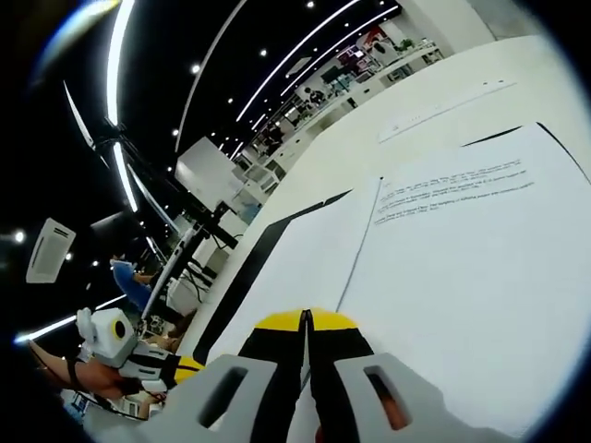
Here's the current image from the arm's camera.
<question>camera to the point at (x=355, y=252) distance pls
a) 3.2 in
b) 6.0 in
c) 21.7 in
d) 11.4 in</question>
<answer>b</answer>
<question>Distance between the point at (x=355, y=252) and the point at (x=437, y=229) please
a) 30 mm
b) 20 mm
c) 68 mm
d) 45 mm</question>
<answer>c</answer>
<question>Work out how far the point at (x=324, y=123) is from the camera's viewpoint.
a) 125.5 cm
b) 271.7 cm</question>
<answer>b</answer>
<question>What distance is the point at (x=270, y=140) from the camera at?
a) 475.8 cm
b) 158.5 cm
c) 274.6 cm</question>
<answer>a</answer>
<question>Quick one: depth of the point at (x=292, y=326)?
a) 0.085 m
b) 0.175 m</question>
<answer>a</answer>
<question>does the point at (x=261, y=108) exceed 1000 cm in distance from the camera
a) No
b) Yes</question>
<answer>a</answer>
